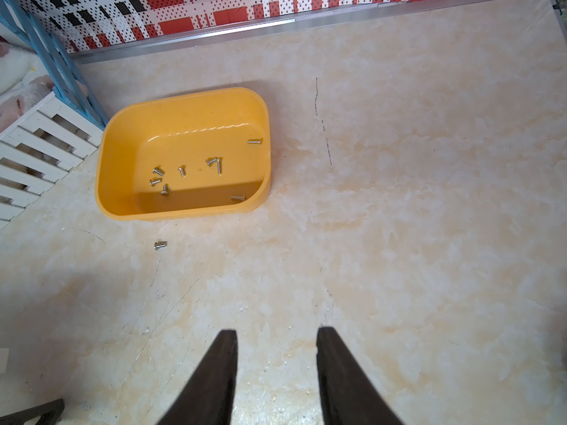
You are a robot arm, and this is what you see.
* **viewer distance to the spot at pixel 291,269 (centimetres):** 33.4
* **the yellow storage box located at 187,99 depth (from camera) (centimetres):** 34.0
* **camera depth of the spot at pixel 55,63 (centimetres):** 39.3
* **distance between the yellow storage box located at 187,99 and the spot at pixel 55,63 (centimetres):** 27.2
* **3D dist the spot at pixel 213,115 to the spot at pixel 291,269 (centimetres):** 24.7
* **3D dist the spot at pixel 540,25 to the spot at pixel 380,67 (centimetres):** 24.2
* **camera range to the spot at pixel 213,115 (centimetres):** 36.9
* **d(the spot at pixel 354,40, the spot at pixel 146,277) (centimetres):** 48.8
